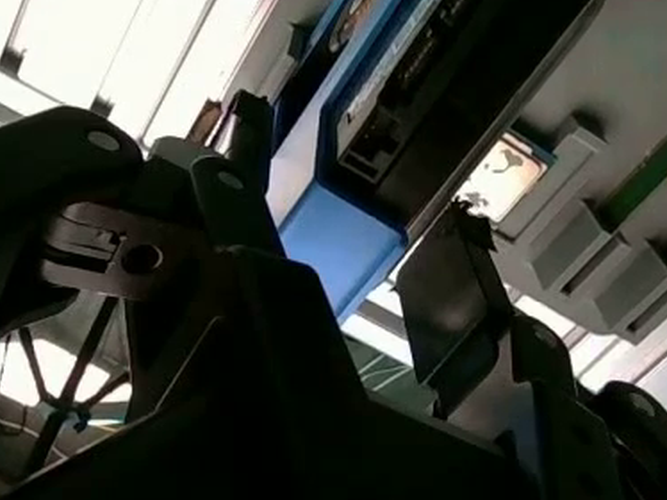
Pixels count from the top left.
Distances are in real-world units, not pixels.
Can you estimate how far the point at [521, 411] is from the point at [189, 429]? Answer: Best guess: 1.9in.
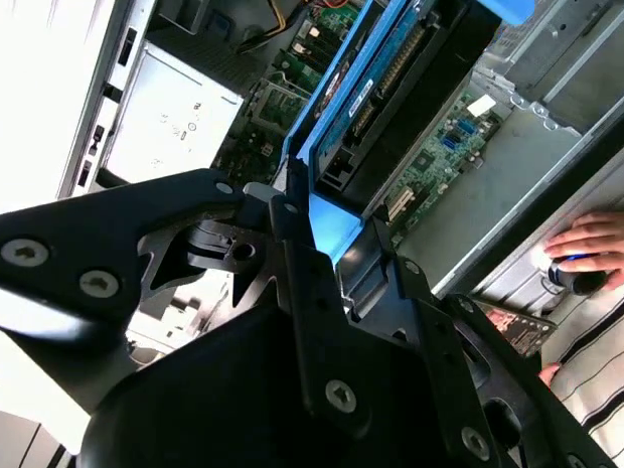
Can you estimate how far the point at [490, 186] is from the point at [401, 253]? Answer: Best guess: 5.7in.
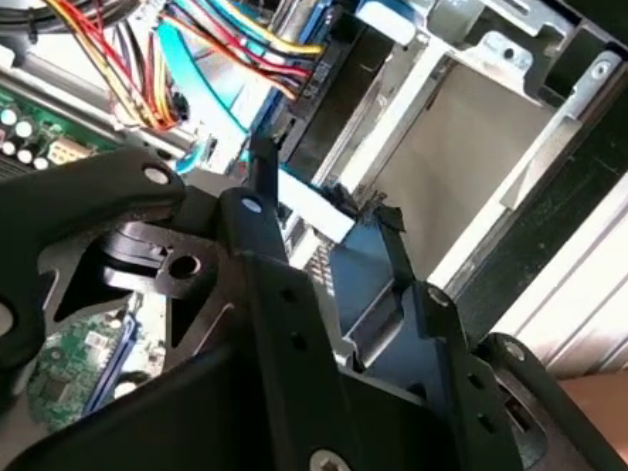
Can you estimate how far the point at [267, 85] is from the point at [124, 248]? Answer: Best guess: 3.7in.
